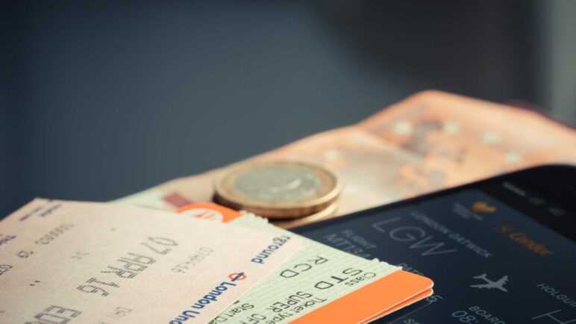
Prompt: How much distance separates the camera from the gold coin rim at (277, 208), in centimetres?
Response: Depth: 20.9 cm.

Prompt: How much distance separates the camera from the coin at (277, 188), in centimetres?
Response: Depth: 21.9 cm.

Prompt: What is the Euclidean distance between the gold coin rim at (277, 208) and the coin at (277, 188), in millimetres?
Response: Straight line: 11 mm.

